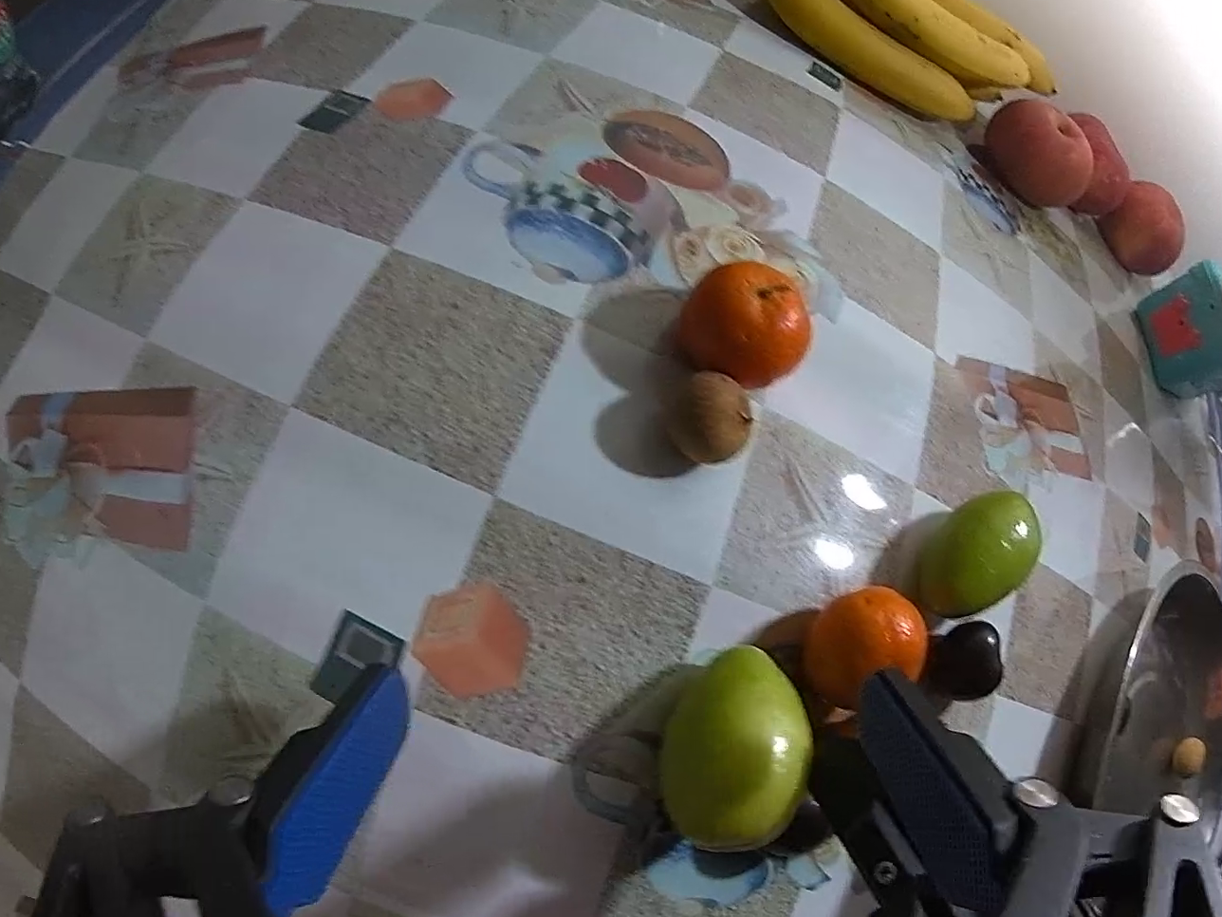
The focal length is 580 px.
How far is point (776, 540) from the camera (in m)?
0.18
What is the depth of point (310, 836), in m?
0.07
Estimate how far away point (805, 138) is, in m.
0.22
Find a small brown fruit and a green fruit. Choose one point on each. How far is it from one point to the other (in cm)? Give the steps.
Small brown fruit: at (712, 419), depth ≈ 15.5 cm
Green fruit: at (738, 736), depth ≈ 12.6 cm
Offset in the image plane ≈ 7.7 cm
Depth offset = 15.5 - 12.6 = 2.9 cm
Distance = √(offset in the image plane² + depth offset²) = √(7.7² + 2.9²) = 8.2 cm
